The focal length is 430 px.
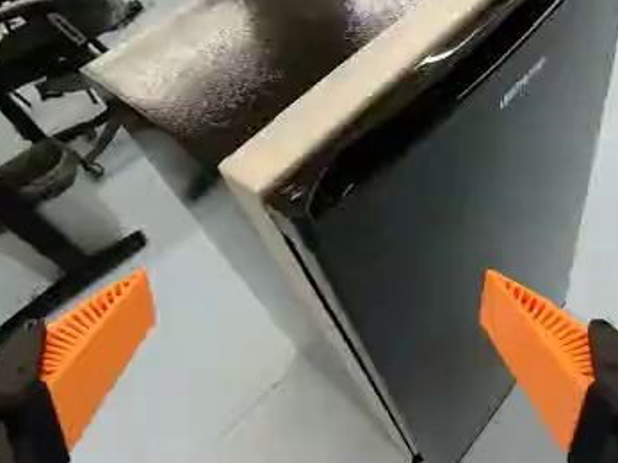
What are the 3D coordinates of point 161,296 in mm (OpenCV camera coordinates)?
(-439, 190, 1308)

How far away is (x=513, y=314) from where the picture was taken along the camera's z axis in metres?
0.159

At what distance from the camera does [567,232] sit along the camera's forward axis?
26.35 inches

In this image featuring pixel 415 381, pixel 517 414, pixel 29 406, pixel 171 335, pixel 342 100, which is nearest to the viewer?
pixel 29 406

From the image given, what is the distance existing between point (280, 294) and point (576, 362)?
44.0cm

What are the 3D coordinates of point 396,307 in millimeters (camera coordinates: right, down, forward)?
(75, 64, 371)

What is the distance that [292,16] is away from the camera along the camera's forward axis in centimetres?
40.9

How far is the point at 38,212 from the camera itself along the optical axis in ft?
4.086

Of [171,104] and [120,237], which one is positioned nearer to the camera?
[171,104]

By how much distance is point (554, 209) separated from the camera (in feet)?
1.852

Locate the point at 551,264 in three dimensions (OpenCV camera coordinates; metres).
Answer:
(0.392, 0.052, 0.684)

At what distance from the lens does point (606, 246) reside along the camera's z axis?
38.40 inches

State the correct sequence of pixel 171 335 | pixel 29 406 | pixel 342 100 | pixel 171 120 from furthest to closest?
1. pixel 171 335
2. pixel 171 120
3. pixel 342 100
4. pixel 29 406

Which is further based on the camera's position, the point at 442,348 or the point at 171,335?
the point at 171,335

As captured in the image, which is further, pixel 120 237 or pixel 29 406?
pixel 120 237

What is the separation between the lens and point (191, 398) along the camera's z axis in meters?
1.082

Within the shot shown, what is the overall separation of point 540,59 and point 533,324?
0.966ft

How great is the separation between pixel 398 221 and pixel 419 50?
0.421ft

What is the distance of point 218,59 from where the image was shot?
0.399 metres

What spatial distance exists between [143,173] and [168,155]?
1450 millimetres

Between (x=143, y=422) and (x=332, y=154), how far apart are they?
1.046m

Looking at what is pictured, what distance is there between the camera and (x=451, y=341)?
0.503 m

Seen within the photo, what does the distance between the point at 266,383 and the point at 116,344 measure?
0.939m
